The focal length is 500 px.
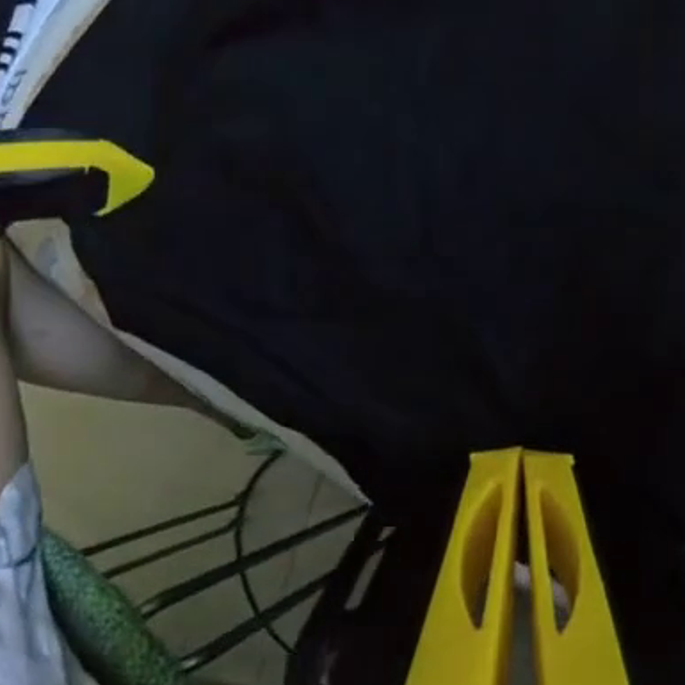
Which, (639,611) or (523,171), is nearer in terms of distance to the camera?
(639,611)

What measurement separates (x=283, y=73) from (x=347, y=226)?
75 mm

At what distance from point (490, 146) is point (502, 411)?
8.2 cm

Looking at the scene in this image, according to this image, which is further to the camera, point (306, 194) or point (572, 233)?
point (306, 194)

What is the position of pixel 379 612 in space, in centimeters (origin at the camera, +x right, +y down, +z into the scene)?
(0.4, 4.3, 7.3)

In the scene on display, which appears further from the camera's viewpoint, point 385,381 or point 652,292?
point 385,381

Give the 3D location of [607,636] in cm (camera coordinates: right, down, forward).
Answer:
(3.7, 4.2, 5.6)

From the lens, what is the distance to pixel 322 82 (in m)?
0.183

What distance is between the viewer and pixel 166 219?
22.5cm

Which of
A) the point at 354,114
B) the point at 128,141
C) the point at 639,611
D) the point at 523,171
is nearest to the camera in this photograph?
the point at 639,611

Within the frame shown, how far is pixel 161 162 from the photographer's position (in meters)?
0.231

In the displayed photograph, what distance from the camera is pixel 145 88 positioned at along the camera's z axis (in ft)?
0.797

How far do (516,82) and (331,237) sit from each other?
0.256 ft

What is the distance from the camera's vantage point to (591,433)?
12.9cm

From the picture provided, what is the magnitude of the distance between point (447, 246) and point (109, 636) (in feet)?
0.767

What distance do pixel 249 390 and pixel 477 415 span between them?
0.095 meters

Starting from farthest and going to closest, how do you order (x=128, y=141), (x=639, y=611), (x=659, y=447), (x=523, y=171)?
(x=128, y=141), (x=523, y=171), (x=659, y=447), (x=639, y=611)

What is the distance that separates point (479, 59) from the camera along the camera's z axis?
0.497ft

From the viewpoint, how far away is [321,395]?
18.2cm

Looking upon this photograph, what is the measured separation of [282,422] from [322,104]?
0.119m

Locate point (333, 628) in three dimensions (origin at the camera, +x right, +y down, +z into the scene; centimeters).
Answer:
(-0.4, 4.5, 7.3)

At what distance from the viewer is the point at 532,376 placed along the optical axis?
0.140 meters

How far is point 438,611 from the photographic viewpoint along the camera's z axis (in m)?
0.070
